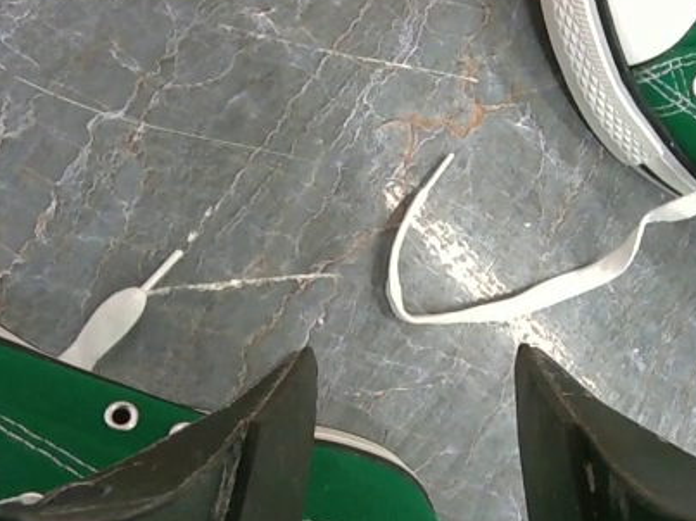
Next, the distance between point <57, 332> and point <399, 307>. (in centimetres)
10.9 centimetres.
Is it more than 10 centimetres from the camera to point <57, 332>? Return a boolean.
True
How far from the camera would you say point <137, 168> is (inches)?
8.9 inches.
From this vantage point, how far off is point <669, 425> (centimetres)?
26.8 centimetres.
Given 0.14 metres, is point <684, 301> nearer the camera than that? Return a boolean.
False
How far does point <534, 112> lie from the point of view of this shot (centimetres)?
25.5 centimetres.
